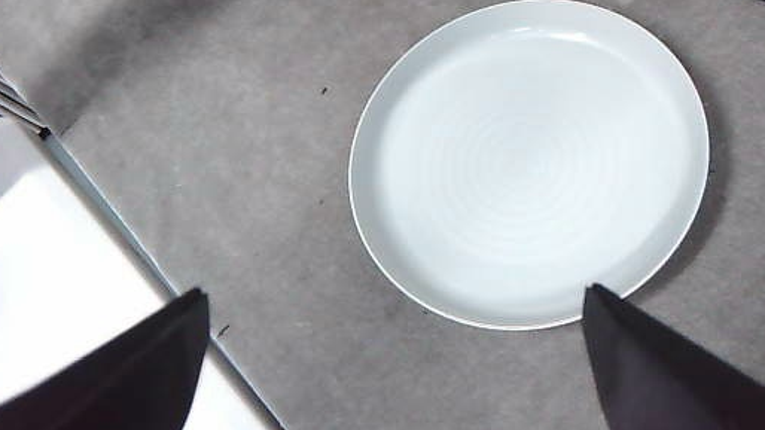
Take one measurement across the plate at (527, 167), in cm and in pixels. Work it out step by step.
Actual size ≈ 18.5 cm
Edges: (364, 245), (690, 82)
Size in the image = √((690 - 364)² + (245 - 82)²) = 364 px
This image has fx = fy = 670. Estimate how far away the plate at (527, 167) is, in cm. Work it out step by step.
Depth = focal length · actual size / size in the image = 670 · 18.5 / 364 = 34.1 cm
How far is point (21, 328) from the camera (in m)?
0.436
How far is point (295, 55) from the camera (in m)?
0.454
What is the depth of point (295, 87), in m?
0.443
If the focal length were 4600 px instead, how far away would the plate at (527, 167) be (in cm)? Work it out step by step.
Depth = focal length · actual size / size in the image = 4600 · 18.5 / 364 = 233.8 cm
